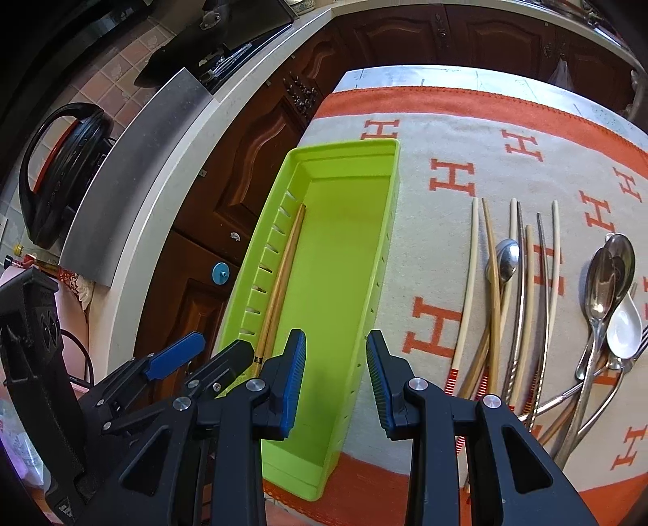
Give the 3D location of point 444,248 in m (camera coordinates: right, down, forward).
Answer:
(0.092, -0.025, 0.196)

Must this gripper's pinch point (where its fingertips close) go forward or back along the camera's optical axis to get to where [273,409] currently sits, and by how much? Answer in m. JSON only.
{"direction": "back", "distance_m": 0.060}

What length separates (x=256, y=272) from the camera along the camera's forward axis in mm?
220

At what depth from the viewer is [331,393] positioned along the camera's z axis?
0.623 feet

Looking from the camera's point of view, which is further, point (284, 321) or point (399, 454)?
point (284, 321)

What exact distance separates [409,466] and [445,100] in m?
0.410

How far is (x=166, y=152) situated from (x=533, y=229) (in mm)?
465

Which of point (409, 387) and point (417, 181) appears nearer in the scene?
point (409, 387)

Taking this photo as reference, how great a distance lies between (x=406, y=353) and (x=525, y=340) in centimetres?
9.7

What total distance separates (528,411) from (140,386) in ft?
0.956

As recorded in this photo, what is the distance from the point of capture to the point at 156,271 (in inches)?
10.76

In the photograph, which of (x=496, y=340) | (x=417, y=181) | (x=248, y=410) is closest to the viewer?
(x=248, y=410)

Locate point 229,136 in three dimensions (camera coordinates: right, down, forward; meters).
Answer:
(-0.172, -0.229, 0.331)

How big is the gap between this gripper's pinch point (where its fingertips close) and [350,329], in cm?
7.4

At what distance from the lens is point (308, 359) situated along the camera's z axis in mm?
206

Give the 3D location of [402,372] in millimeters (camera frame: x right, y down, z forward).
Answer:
(26, 36, 88)

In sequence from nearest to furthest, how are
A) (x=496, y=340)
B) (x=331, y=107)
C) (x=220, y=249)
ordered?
(x=496, y=340)
(x=331, y=107)
(x=220, y=249)

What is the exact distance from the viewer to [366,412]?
17.5 centimetres

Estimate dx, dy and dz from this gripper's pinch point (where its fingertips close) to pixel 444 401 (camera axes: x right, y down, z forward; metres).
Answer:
(0.035, 0.004, -0.061)

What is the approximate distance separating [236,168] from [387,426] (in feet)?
1.397

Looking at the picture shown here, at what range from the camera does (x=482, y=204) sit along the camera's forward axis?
19.4cm

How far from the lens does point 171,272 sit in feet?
0.973

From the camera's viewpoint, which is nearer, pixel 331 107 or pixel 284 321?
pixel 284 321

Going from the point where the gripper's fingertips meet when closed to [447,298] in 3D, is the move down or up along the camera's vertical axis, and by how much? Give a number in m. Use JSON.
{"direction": "up", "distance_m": 0.020}

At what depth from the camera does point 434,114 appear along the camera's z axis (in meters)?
0.247

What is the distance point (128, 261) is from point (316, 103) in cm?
54.4

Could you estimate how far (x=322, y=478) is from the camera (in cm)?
12.7
